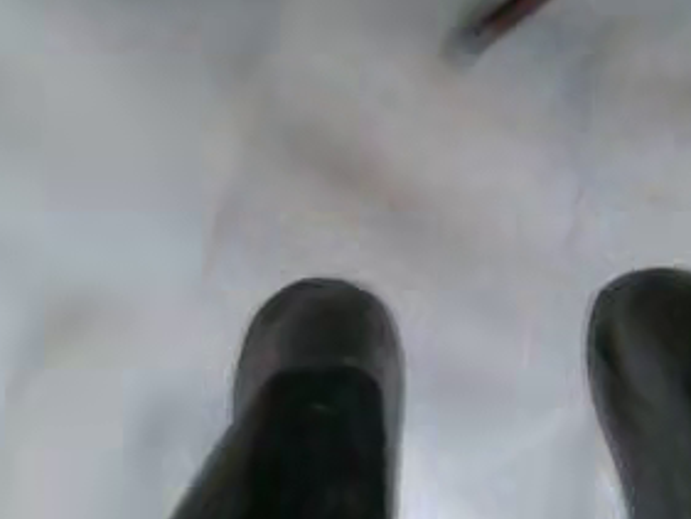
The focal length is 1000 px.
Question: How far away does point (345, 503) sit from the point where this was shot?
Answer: 6 cm

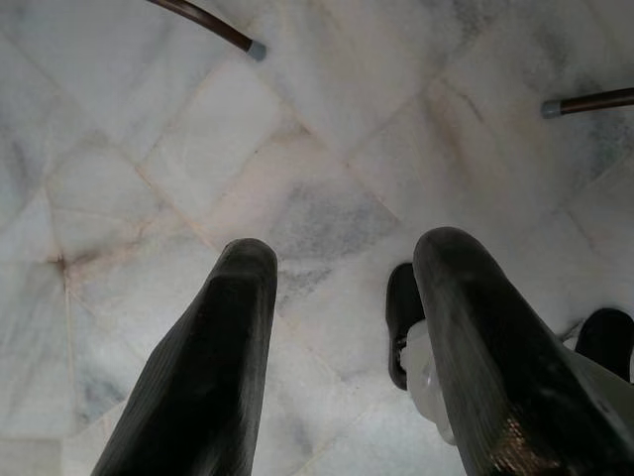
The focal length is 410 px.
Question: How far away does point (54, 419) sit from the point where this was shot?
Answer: 72 cm

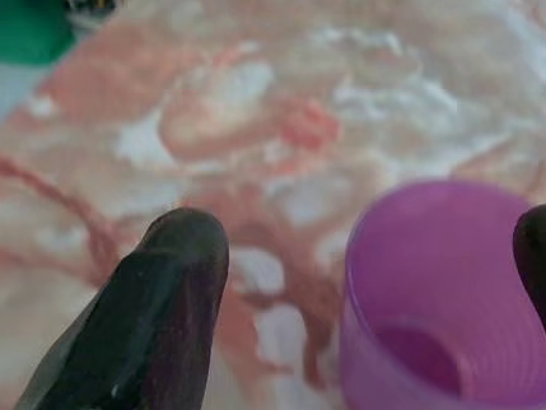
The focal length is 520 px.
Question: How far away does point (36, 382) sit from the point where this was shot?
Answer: 6 cm

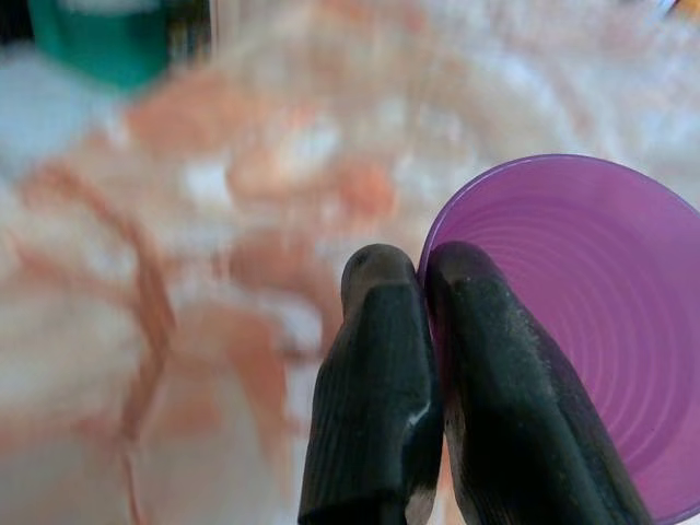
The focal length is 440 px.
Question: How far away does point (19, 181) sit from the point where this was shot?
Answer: 22 cm

